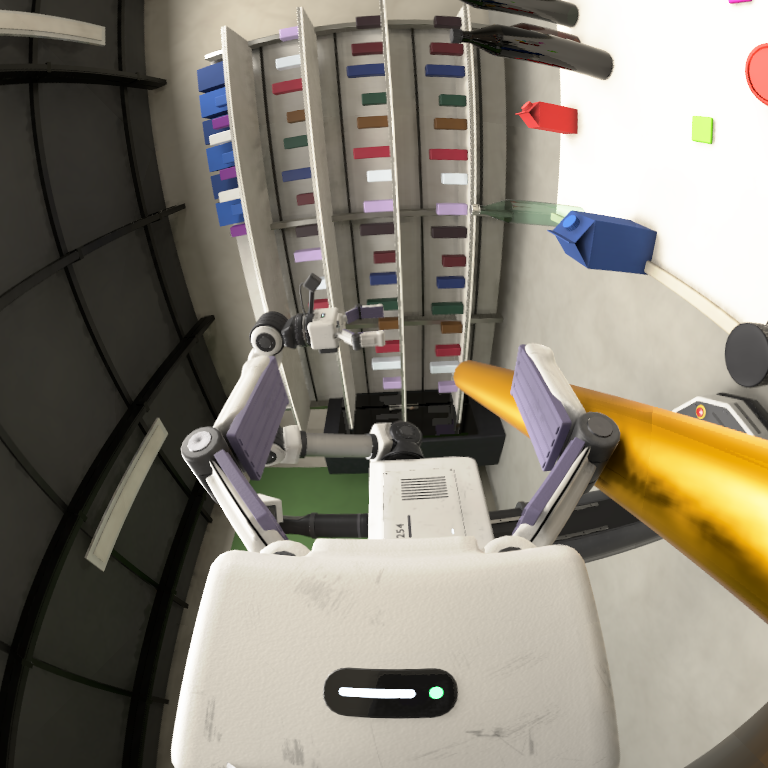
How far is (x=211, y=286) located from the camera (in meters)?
4.03

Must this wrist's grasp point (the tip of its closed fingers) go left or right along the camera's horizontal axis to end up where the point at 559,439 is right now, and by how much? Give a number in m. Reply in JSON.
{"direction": "right", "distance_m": 0.049}

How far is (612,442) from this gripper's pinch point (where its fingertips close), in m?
0.08

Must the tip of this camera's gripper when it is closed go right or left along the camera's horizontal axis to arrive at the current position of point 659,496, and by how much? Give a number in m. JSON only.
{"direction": "right", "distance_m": 0.064}

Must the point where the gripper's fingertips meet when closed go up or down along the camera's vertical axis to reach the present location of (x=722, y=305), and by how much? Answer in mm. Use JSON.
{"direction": "up", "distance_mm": 113}

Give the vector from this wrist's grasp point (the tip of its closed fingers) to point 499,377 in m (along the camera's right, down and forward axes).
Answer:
(0.074, 0.000, 0.090)

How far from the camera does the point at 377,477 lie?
31.77 inches

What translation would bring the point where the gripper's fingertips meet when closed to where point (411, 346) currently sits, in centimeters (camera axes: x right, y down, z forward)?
(32.0, -43.9, 389.0)

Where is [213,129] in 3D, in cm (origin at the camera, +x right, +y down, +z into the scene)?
(-153.1, -228.6, 221.0)

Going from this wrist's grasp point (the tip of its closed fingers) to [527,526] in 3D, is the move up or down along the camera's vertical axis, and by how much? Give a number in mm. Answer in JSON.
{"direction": "down", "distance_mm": 39}

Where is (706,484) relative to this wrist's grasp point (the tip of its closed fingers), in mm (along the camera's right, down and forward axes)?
(65, 26, -87)

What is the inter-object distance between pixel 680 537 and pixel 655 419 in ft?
0.12

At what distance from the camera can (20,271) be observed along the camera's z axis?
1.41m

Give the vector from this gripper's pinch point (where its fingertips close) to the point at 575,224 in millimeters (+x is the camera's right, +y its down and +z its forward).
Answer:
(323, -270, 344)

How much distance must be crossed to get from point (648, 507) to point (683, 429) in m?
0.02

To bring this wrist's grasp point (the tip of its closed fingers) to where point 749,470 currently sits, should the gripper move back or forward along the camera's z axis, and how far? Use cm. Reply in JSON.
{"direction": "back", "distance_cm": 9.7}

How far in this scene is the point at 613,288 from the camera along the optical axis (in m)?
1.59

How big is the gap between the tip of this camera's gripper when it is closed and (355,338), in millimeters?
433

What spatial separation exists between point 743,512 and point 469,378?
26.2 cm

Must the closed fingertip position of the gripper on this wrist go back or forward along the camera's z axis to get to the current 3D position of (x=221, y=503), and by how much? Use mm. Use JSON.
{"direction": "back", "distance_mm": 50}
